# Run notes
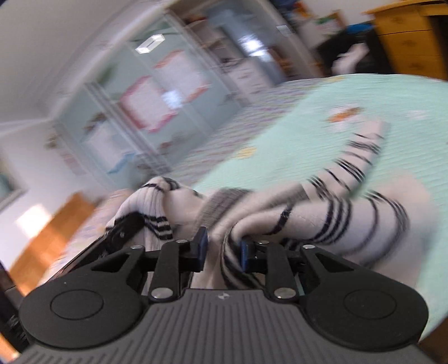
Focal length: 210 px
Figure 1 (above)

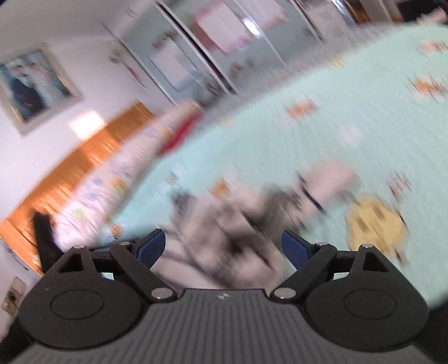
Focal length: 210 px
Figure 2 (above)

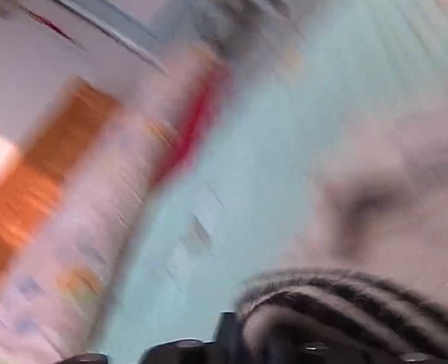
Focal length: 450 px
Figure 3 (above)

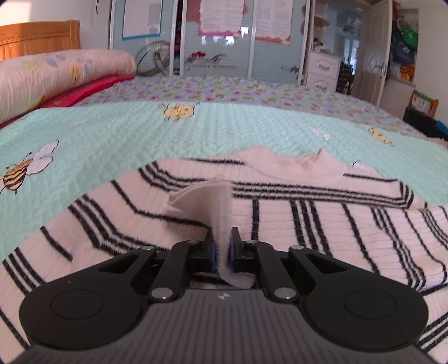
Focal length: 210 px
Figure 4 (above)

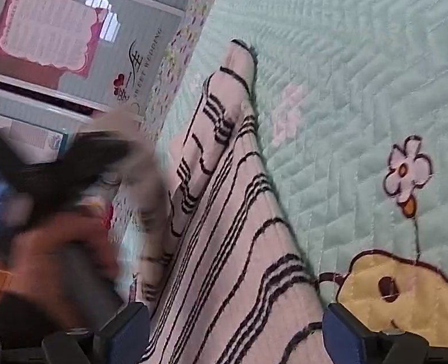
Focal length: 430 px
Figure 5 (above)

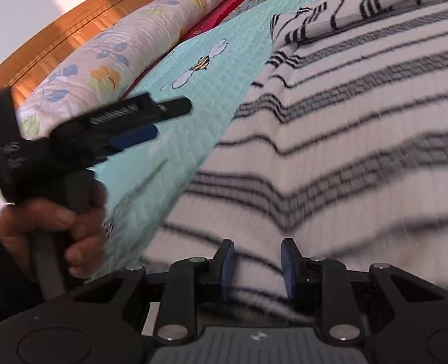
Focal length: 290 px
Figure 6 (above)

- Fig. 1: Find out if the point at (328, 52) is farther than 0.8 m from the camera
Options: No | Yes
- Yes
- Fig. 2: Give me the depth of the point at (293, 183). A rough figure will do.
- 0.4 m.
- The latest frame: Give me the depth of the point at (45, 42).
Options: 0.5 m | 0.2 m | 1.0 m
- 1.0 m
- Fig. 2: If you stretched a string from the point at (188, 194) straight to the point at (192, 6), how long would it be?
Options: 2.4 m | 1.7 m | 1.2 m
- 2.4 m
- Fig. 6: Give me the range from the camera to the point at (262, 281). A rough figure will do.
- 0.1 m.
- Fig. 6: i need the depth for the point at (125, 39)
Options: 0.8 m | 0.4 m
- 0.8 m
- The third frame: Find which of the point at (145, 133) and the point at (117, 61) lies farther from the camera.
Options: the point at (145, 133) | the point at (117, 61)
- the point at (117, 61)
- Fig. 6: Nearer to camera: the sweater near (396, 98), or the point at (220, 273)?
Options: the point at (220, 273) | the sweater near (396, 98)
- the point at (220, 273)
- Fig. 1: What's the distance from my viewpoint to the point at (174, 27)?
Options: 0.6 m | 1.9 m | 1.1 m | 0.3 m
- 1.9 m
